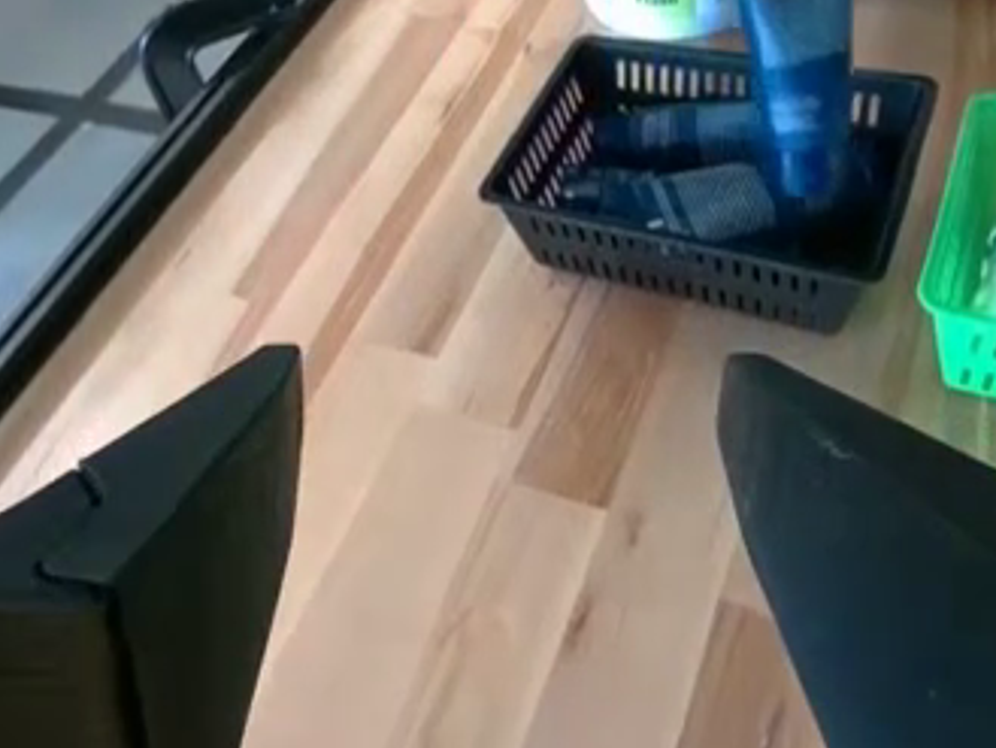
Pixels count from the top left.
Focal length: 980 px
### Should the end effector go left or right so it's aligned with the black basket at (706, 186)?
Right

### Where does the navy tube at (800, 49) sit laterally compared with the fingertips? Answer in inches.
5 in to the right

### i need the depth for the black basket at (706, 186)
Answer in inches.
Roughly 16 in

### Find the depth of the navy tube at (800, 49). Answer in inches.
Roughly 13 in

